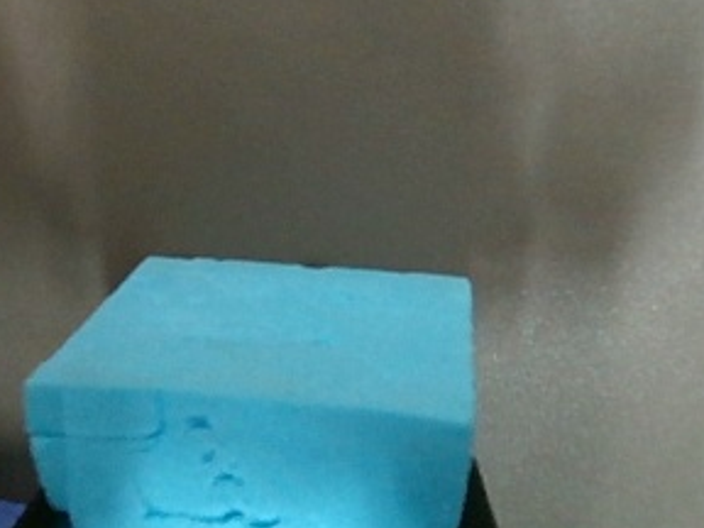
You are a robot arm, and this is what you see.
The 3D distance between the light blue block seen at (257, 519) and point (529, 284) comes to 2.8 in.
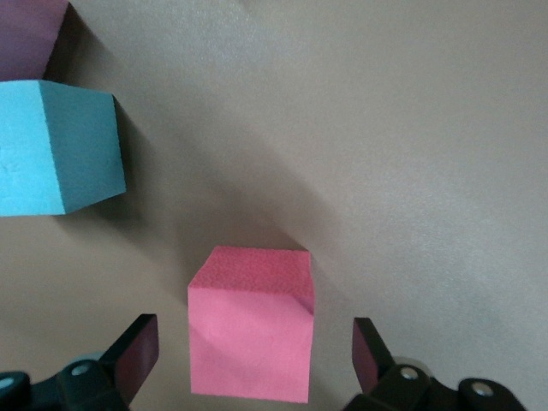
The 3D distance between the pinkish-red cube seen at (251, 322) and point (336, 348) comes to 3.7 in.
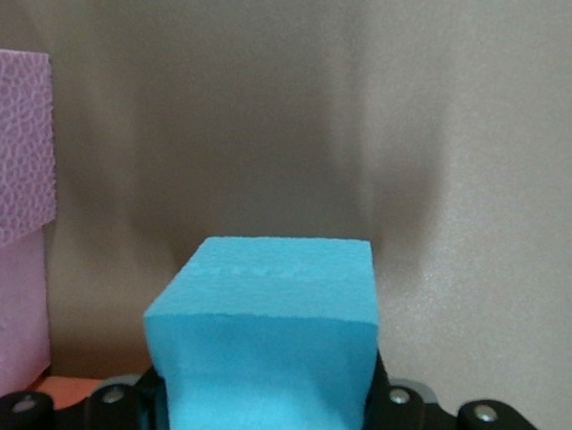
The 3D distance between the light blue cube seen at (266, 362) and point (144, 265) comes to 3.1 in.
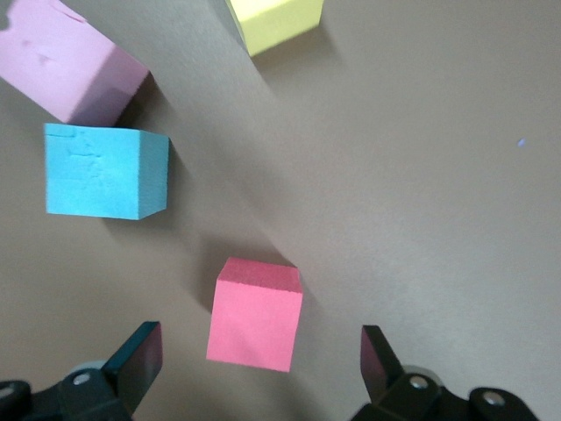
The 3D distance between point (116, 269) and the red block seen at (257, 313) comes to 5.5 in.
